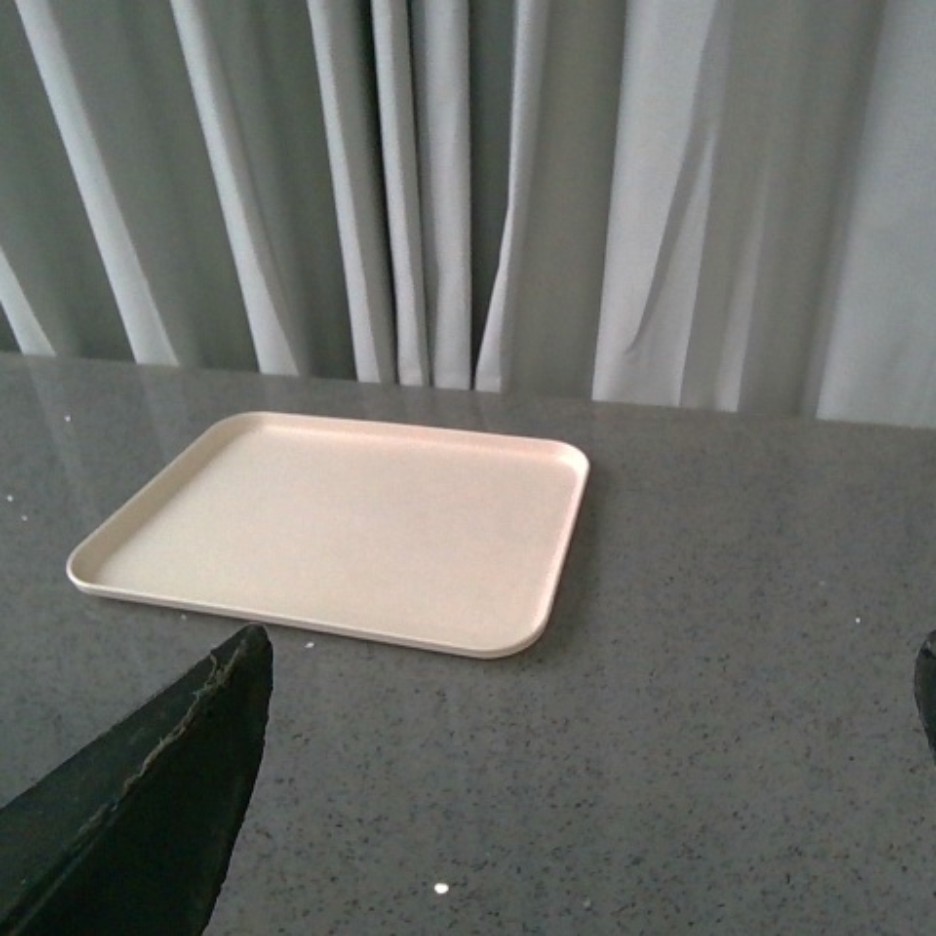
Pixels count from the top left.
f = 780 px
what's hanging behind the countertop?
long pleated curtains
Measured only along the gripper's pointing direction, how far away from the fingertips is the plate at x=346, y=527 (centimeters)? Roughly is fine.
36 cm
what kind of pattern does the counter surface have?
small dark speckles with a few white flecks
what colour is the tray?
pale pinkish beige
Am I to the right of the plate at x=346, y=527, meaning I should slide left? True or false?
true
